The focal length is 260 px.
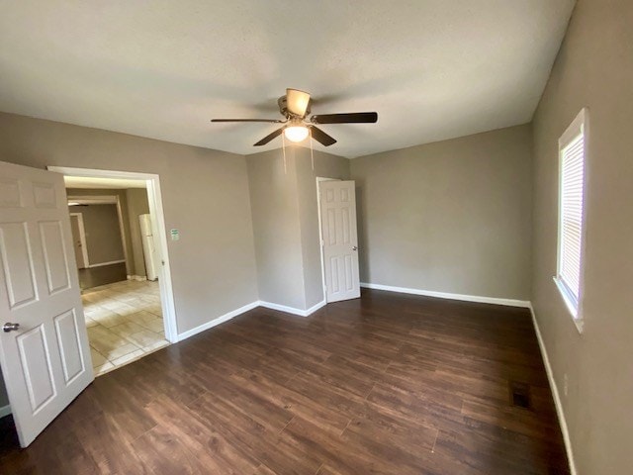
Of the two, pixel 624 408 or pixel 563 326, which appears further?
pixel 563 326

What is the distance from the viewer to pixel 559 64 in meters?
1.72

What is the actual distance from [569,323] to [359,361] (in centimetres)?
173

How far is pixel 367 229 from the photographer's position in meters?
4.92

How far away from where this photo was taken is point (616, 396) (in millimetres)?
940

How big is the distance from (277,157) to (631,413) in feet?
12.4

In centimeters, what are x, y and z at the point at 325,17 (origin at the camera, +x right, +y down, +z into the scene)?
(5, -109, 130)

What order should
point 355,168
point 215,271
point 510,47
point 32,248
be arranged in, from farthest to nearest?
point 355,168, point 215,271, point 32,248, point 510,47

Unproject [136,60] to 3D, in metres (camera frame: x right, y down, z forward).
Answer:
(-1.08, -1.06, 1.57)

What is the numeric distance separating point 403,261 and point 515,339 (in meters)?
1.98

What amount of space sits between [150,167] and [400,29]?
2.91 meters

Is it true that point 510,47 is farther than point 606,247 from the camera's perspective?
Yes

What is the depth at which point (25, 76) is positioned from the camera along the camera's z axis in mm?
1673

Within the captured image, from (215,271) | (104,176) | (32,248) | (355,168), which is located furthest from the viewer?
(355,168)

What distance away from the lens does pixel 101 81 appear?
5.84 ft

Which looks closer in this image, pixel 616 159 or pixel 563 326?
pixel 616 159

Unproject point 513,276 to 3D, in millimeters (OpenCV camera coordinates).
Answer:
(2781, 551, 3697)

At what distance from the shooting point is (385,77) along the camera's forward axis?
75.5 inches

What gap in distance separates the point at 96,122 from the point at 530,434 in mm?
4288

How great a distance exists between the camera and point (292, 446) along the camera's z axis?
1.76 meters

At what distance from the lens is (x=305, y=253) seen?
3.89 m

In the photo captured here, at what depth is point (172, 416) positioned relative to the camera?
211 centimetres

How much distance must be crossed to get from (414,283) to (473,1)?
3.93 metres
